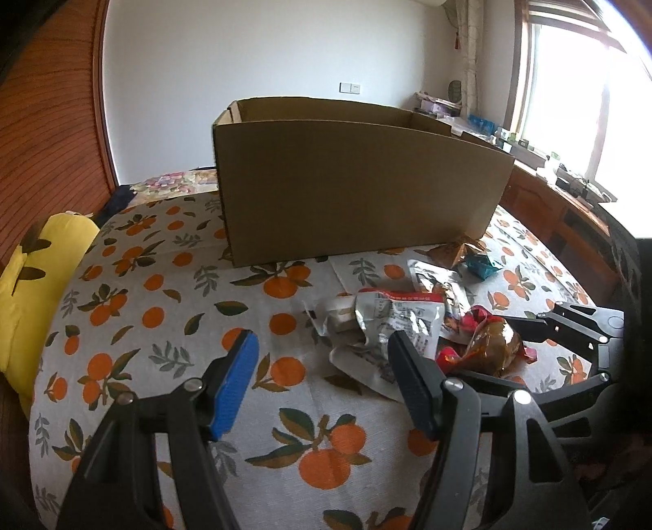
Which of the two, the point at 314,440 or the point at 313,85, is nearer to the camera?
the point at 314,440

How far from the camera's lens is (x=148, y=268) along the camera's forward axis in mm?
198

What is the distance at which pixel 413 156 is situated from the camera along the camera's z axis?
0.566 feet

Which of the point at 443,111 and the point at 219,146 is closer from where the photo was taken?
the point at 219,146

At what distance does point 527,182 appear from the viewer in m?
0.97

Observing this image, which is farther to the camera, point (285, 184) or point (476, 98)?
point (476, 98)

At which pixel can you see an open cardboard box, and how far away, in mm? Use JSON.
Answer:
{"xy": [359, 196], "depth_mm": 189}

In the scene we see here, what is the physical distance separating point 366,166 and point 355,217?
47 millimetres

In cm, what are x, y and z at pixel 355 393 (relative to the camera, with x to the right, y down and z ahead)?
(1.9, 7.3, 13.7)

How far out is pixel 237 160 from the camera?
0.14m

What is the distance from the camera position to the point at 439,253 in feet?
0.79

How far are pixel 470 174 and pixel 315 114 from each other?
0.25 m

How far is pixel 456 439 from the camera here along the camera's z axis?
0.05 metres

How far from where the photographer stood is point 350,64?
4.690ft

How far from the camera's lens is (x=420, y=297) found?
175 millimetres

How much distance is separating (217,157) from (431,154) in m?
0.16

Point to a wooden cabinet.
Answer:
(562, 212)

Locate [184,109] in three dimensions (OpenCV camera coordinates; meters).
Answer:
(-1.014, -1.173, 1.322)

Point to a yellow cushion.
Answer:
[37, 277]

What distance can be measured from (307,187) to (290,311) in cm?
9.0
